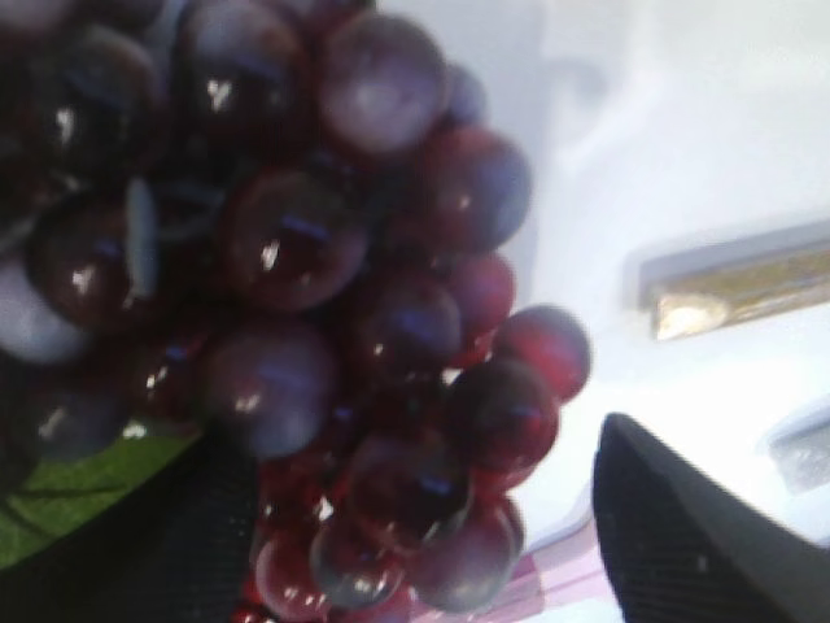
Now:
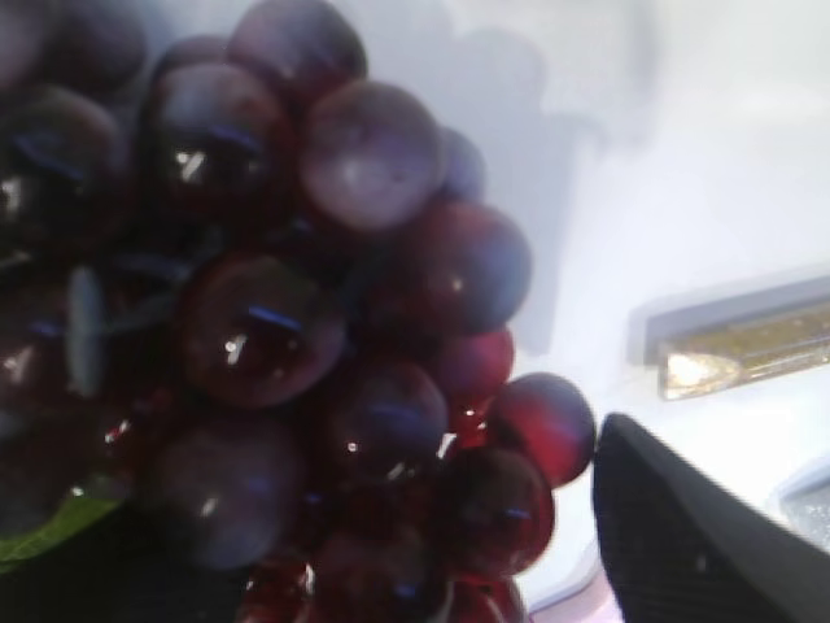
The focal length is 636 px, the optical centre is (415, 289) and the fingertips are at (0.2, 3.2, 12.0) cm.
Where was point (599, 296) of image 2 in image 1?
[595, 239]
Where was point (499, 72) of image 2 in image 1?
[502, 16]
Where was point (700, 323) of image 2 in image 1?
[692, 267]
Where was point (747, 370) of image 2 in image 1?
[735, 311]
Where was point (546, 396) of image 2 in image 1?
[548, 319]
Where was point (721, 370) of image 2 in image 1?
[711, 311]
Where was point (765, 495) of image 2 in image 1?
[755, 441]
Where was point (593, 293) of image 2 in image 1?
[588, 236]
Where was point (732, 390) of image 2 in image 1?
[722, 330]
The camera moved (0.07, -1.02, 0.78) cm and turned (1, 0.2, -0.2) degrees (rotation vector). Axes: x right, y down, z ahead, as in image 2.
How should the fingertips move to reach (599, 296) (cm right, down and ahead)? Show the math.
Same point in image 1: (595, 239)
Lens distortion: small
With the camera's turn undone = (595, 239) rotated by (-1, -0.2, 0.2) degrees = (593, 251)
Disparity in y = 251 − 296 = -45 px
Pixels from centre = 251 − 289 = -38 px
Depth = (focal length × move down − pixels from centre × move ahead) / disparity = (636 × (-1.02) − (-38) × 0.78) / (-45) = (-648.72 − (-29.64)) / (-45) = -619.08 / (-45) = 13.8 cm
Right of the camera = (x − centre x) × depth / focal length = (599 − 415) × 13.8 / 636 = 4.0 cm
Down from the camera = (y − centre y) × depth / focal length = (296 − 289) × 13.8 / 636 = 0.2 cm
Offset = (right, down, depth) − fingertips = (4.0, 0.2, 13.8) − (0.2, 3.2, 12.0) = (3.8, -3.0, 1.8) cm
Between the fingers? no
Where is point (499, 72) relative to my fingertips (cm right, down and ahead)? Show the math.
Same point in image 1: (502, 16)
Lens distortion: small
With the camera's turn undone = (502, 16) rotated by (-1, -0.2, 0.2) degrees = (500, 29)
Disparity in y = 29 − 72 = -43 px
Pixels from centre = 29 − 289 = -260 px
Depth = (focal length × move down − pixels from centre × move ahead) / disparity = (636 × (-1.02) − (-260) × 0.78) / (-43) = (-648.72 − (-202.8)) / (-43) = -445.92 / (-43) = 10.4 cm
Right of the camera = (x − centre x) × depth / focal length = (499 − 415) × 10.4 / 636 = 1.4 cm
Down from the camera = (y − centre y) × depth / focal length = (72 − 289) × 10.4 / 636 = -3.5 cm
Offset = (right, down, depth) − fingertips = (1.4, -3.5, 10.4) − (0.2, 3.2, 12.0) = (1.2, -6.7, -1.6) cm
Between the fingers? no
